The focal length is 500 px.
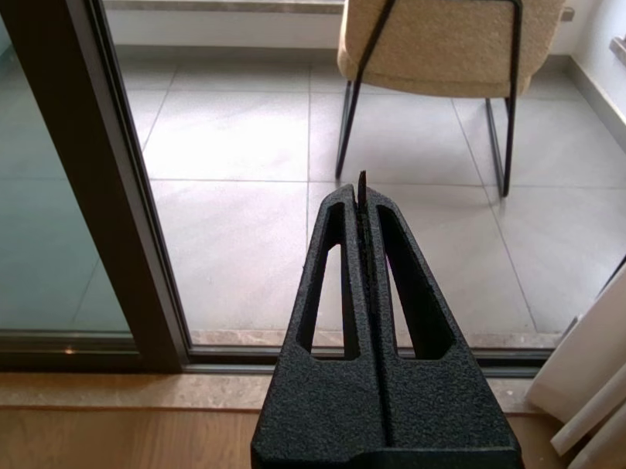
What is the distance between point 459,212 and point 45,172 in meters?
1.260

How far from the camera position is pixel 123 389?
1.134 metres

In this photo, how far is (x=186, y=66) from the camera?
2.342 metres

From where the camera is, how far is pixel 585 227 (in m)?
1.618

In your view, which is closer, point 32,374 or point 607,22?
point 32,374

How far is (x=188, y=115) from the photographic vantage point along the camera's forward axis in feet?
6.739

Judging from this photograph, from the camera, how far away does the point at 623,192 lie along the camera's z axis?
174.5 centimetres

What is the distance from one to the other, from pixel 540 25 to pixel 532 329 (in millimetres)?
800

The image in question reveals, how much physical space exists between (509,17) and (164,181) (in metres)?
1.178

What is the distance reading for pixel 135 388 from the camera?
44.84 inches

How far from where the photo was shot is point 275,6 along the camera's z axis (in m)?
2.178

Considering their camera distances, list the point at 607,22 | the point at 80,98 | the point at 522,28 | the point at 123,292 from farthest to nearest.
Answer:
the point at 607,22 → the point at 522,28 → the point at 123,292 → the point at 80,98

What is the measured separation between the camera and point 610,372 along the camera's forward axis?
0.891 meters

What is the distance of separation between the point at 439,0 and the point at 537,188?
80.1cm

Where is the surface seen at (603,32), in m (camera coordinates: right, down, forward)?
(1.204, -0.836, 2.059)

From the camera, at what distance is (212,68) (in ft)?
7.673

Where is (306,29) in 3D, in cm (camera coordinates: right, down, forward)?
(-3.3, -92.3, 226.6)

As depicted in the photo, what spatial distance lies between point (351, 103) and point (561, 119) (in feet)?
3.458

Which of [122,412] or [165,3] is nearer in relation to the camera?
[122,412]

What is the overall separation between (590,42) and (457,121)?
72.2cm

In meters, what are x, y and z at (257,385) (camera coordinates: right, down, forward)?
(-0.129, 0.349, 1.157)

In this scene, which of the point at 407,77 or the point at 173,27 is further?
the point at 173,27

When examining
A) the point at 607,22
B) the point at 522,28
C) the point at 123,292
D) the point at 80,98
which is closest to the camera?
the point at 80,98
